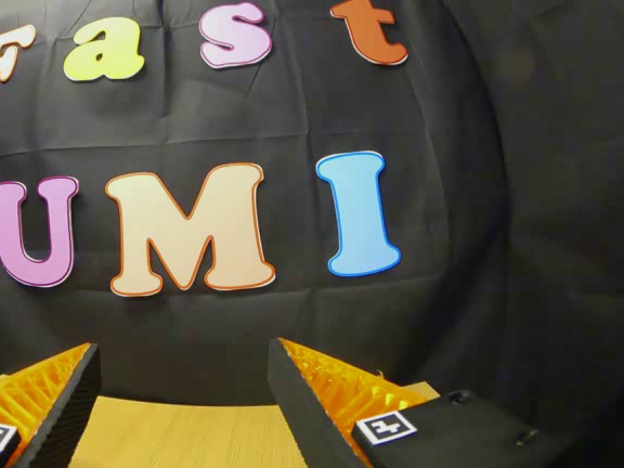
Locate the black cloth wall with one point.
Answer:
(573, 169)

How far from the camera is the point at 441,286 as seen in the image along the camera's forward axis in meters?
0.808

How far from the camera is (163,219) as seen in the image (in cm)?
69.5

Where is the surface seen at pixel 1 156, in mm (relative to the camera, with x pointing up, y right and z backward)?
(223, -749, -614)

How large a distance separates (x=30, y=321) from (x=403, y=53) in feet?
4.071

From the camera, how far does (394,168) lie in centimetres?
79.5

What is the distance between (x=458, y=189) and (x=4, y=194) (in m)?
1.108

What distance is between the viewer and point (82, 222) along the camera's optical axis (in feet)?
2.176

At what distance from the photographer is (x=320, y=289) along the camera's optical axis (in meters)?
0.751

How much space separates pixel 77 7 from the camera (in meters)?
0.688

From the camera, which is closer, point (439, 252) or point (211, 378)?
point (211, 378)

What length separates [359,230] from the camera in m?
0.769

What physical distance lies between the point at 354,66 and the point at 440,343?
79.4 cm

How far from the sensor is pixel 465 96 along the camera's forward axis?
0.849 metres

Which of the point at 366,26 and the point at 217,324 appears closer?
the point at 217,324

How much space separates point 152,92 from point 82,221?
38.6 cm

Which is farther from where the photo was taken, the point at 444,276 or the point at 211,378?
the point at 444,276

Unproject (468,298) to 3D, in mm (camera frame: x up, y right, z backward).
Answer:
(-181, 417, -839)
